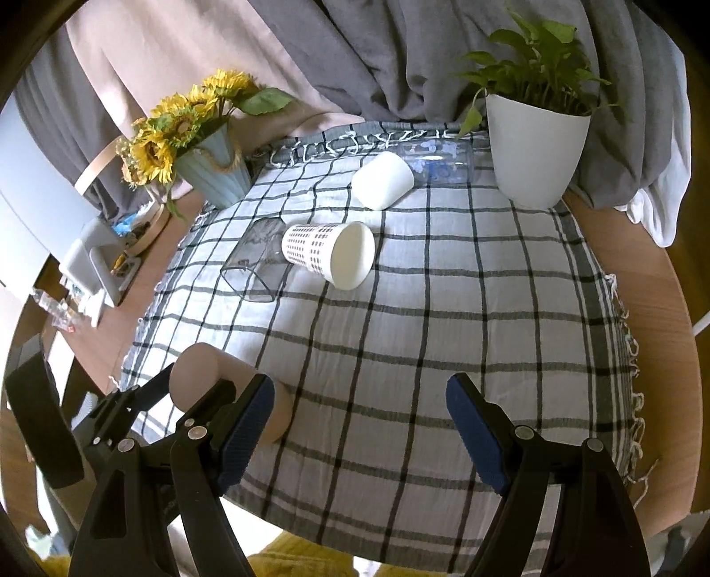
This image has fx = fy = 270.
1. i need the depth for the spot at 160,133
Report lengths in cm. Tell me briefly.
Around 27.1 centimeters.
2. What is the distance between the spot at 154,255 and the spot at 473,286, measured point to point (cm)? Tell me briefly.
It's about 65.3 centimeters.
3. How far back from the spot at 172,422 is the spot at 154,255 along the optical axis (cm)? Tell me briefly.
25.0 centimeters, approximately.
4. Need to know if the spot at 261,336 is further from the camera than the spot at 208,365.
Yes.
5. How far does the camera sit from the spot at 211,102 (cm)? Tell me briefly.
I'd say 29.4 centimeters.
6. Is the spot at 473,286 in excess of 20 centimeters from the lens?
Yes.
